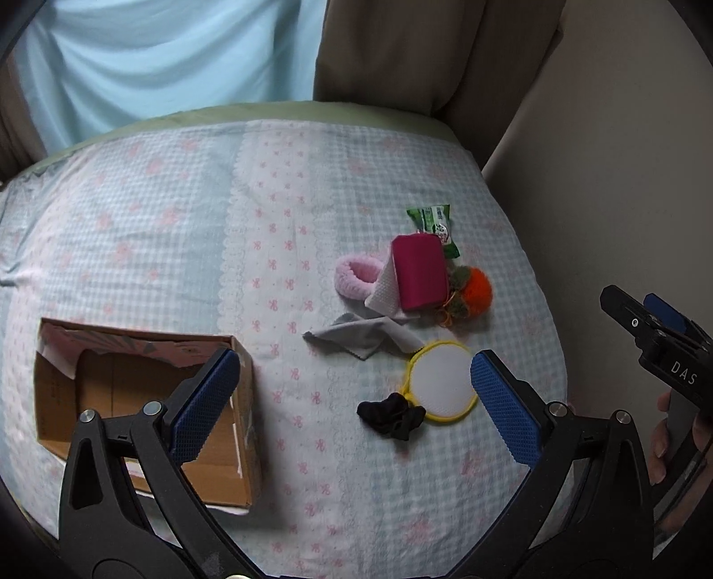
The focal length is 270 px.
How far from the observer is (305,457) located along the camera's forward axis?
0.885 ft

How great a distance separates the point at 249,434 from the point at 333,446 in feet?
0.367

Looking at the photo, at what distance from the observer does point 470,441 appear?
0.983 feet

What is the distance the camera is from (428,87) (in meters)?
0.583

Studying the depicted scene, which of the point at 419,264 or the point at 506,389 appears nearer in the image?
the point at 506,389

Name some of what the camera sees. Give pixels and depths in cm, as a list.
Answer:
- grey cloth [361, 336]: 33.1 cm
- bed [178, 214]: 39.1 cm
- black scrunchie [392, 417]: 28.2 cm
- orange pompom [477, 287]: 35.1 cm
- pink scrunchie [354, 276]: 34.8 cm
- green packet [437, 223]: 41.6 cm

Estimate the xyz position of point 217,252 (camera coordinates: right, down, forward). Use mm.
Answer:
(-210, -30, 375)

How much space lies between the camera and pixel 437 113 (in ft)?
2.277

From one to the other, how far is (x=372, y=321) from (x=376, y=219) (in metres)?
0.196

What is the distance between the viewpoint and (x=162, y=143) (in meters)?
0.453

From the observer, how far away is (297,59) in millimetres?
656

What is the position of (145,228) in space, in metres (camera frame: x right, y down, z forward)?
(-0.363, -0.076, 0.365)

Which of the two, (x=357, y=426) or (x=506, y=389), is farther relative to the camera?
(x=357, y=426)

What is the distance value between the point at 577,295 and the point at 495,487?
1.499 ft

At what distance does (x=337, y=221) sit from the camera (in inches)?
17.17

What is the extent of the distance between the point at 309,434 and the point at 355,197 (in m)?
0.377

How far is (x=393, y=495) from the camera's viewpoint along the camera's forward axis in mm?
257

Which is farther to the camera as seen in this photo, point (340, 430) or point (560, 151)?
point (560, 151)
